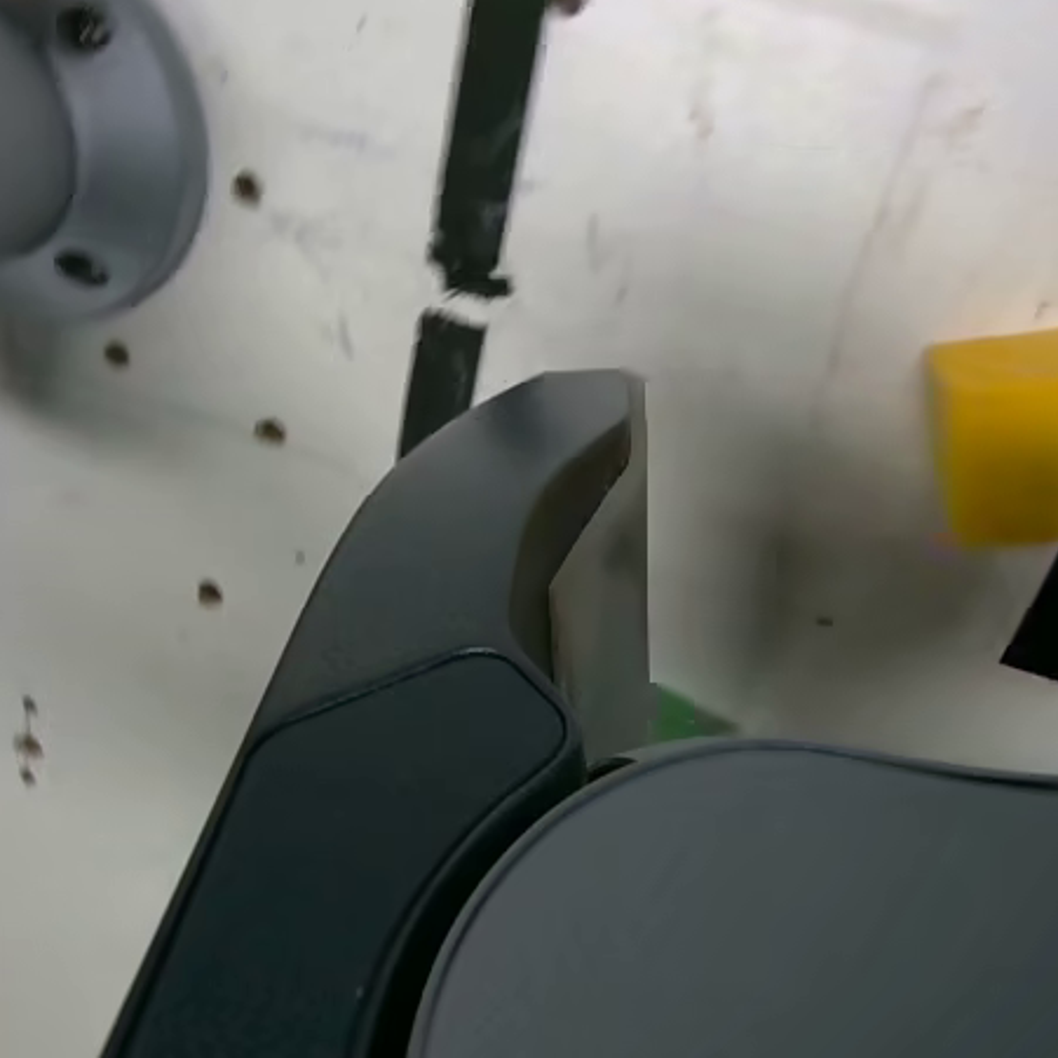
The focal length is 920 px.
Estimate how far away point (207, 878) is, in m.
0.064
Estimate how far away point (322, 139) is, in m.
0.235
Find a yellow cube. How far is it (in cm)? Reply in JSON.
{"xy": [1038, 414], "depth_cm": 19.8}
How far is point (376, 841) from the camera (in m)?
0.065
